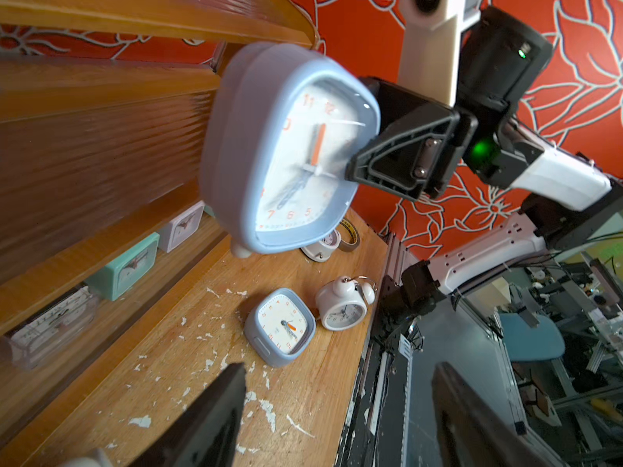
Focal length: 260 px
What's the camera's distance to the blue clock at (309, 107)? A rough figure will do. Don't use digits. -> thirteen centimetres
Would the blue clock at (309, 107) make it through a 5.1 centimetres-wide passage? -> nope
